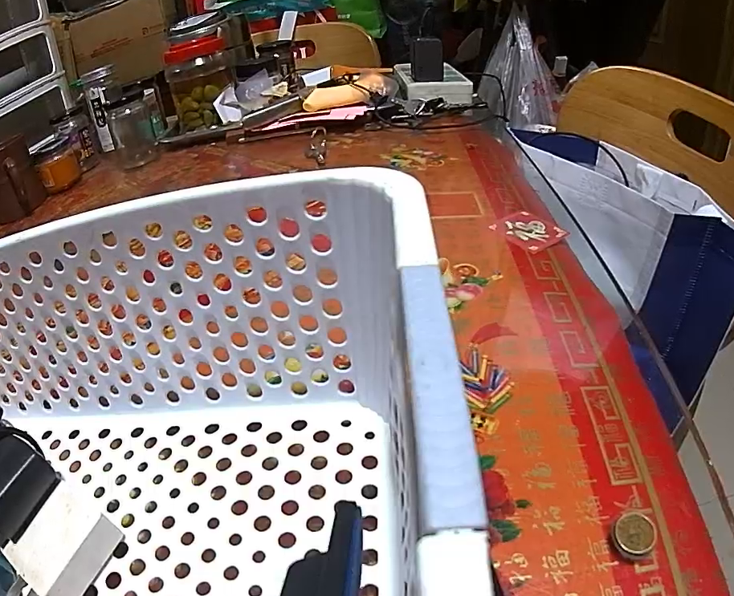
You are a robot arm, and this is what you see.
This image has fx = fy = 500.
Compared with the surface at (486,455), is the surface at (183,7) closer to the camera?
Nope

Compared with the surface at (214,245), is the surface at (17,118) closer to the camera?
Nope

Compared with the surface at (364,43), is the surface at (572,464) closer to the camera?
Yep

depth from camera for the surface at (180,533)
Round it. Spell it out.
Nineteen centimetres

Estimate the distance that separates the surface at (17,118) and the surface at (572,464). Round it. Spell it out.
Eighty-six centimetres

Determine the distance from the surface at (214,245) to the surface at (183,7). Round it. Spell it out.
One hundred thirteen centimetres

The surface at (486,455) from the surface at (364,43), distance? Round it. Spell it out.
One hundred one centimetres

